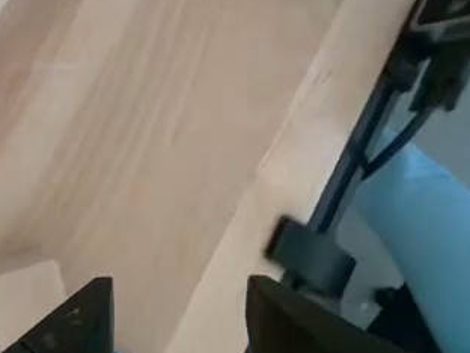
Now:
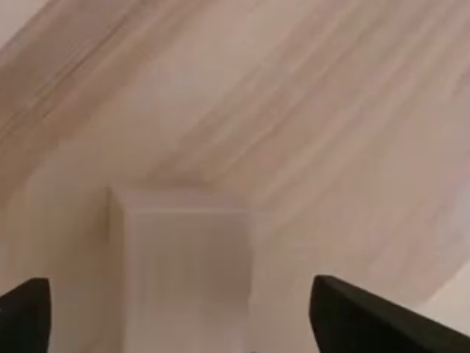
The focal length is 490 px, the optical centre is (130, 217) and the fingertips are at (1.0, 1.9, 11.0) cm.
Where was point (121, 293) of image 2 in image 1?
out of view
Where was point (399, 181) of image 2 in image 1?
[157, 206]
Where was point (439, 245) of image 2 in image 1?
[197, 236]
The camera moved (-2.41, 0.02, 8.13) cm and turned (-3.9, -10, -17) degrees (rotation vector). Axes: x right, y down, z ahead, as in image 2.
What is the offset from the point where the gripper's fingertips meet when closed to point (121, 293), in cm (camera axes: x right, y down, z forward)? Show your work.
In image 1: out of view, so can't triangulate
Depth by eye ≈ 11.3 cm
Right of the camera = (x - centre x) × depth / focal length = (121 - 130) × 11.3 / 490 = -0.2 cm
Down from the camera = (y - centre y) × depth / focal length = (293 - 217) × 11.3 / 490 = 1.8 cm
From the fingertips = (right, down, depth) - fingertips = (-0.2, 1.8, 11.3) - (1.0, 1.9, 11.0) = (-1.2, -0.1, 0.3) cm
Between the fingers? yes
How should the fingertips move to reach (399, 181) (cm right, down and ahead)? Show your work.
In image 1: (157, 206)
Lens distortion: small
Corrected for the turn = (157, 206) rotated by (3.9, 10, 17) degrees = (251, 194)
Shift in x = 251 - 399 = -148 px
Pixels from centre = 251 - 130 = 121 px
Depth = (focal length × move right - pixels from centre × move ahead) / shift = (490 × (-2.41) - 121 × 8.13) / (-148) = (-1180.9 - 983.73) / (-148) = -2164.63 / (-148) = 14.6 cm
Right of the camera = (x - centre x) × depth / focal length = (399 - 130) × 14.6 / 490 = 8.0 cm
Down from the camera = (y - centre y) × depth / focal length = (181 - 217) × 14.6 / 490 = -1.1 cm
From the fingertips = (right, down, depth) - fingertips = (8.0, -1.1, 14.6) - (1.0, 1.9, 11.0) = (7.0, -3.0, 3.6) cm
Between the fingers? no
